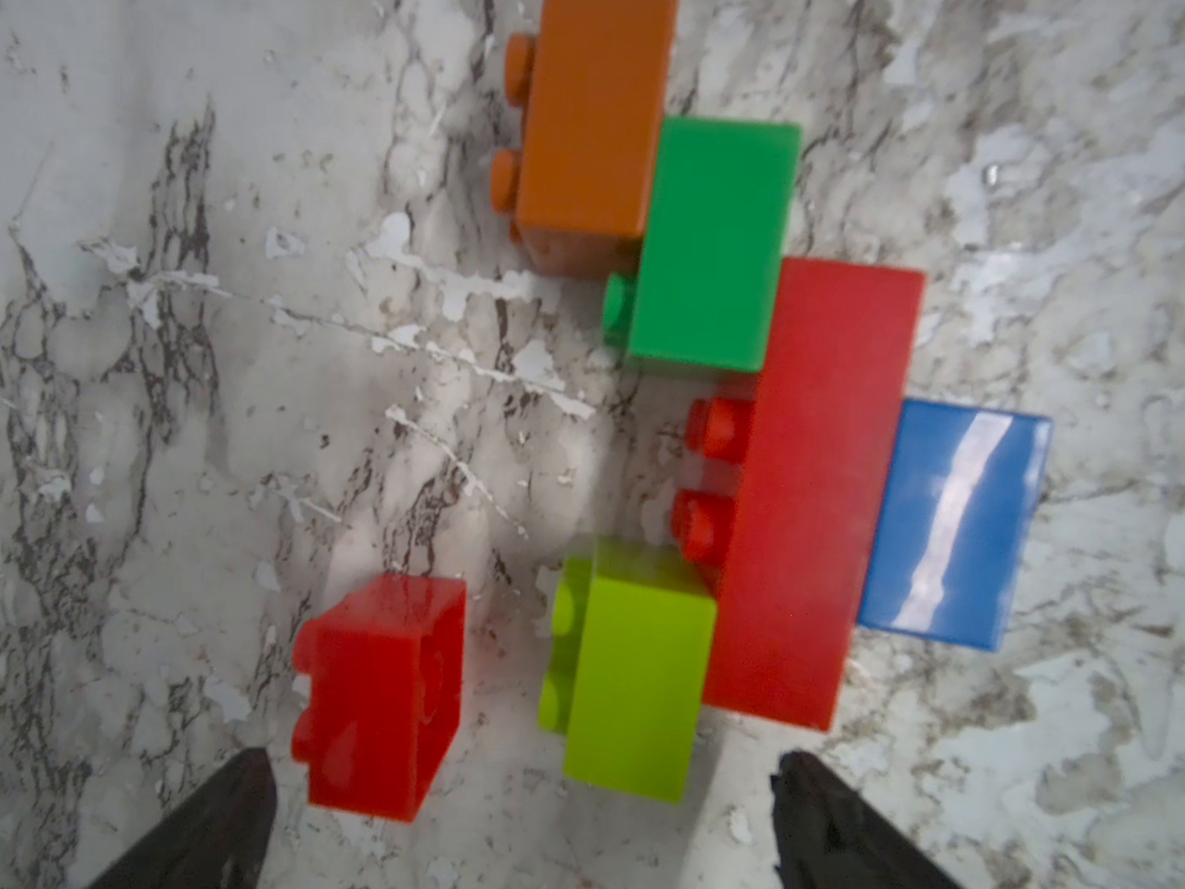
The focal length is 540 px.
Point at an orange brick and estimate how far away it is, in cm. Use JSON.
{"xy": [583, 74], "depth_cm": 7.7}
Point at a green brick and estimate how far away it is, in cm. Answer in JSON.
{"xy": [738, 222], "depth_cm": 7.4}
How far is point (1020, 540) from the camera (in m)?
0.076
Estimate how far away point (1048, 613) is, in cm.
10.2
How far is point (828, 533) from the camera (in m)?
0.078
